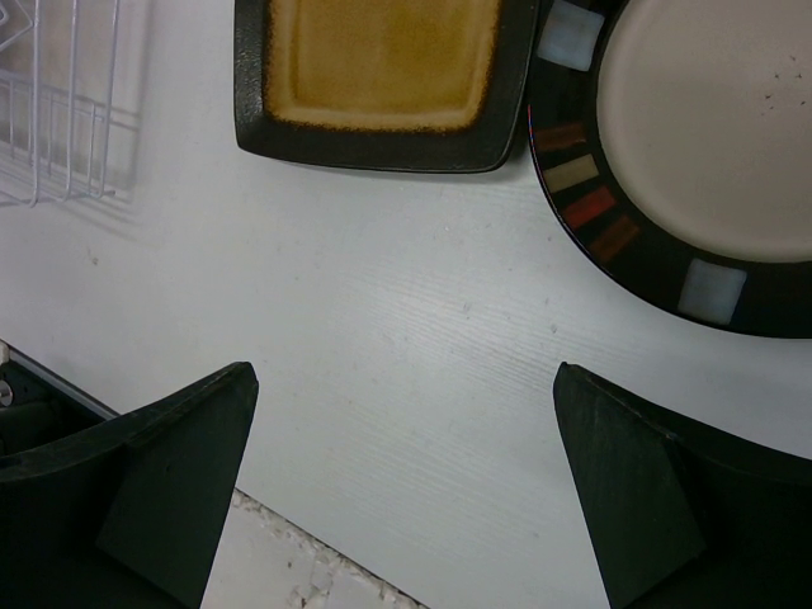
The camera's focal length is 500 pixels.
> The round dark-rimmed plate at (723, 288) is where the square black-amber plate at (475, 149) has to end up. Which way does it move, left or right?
Right
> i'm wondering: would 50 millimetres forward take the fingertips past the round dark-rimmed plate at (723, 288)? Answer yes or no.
No
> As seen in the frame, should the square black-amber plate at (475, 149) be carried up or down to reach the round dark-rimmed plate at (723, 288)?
Down
